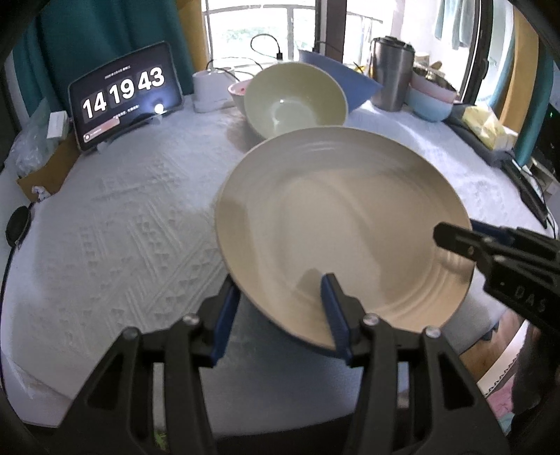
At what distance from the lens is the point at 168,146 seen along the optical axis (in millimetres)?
286

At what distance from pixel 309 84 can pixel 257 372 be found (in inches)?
12.00

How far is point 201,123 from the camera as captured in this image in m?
0.328

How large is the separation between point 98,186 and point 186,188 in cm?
17.2

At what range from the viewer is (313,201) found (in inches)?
6.75

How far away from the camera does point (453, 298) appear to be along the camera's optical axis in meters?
0.097

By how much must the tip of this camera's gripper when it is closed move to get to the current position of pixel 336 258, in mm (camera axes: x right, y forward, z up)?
(40, 15, 12)

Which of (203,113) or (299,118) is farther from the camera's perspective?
(203,113)

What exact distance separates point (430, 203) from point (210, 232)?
0.663 feet

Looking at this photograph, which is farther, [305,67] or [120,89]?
[120,89]

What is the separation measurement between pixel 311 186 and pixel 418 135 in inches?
11.75

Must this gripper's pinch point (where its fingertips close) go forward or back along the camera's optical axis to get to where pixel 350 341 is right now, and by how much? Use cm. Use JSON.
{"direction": "back", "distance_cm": 6.1}

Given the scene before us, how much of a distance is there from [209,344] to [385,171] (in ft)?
0.628

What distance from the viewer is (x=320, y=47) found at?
0.464 m

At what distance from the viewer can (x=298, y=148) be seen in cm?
18.0

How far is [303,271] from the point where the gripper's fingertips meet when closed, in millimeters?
18

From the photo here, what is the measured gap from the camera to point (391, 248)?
0.491 feet

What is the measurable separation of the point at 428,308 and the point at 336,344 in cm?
7.7

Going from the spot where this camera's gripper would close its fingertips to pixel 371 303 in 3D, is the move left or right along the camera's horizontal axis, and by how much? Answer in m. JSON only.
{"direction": "right", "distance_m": 0.061}

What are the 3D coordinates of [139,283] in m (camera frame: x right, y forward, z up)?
(-0.124, 0.157, -0.052)

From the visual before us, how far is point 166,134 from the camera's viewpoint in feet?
1.022

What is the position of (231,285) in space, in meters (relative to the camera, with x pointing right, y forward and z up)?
(-0.024, 0.103, -0.030)

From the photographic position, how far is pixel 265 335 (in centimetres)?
13.7

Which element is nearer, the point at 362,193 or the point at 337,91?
the point at 362,193

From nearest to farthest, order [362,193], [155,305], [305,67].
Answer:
1. [155,305]
2. [362,193]
3. [305,67]

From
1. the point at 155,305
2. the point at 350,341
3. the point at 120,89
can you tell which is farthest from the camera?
the point at 120,89

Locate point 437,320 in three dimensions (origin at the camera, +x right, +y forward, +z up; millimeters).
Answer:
(94, 92, -56)
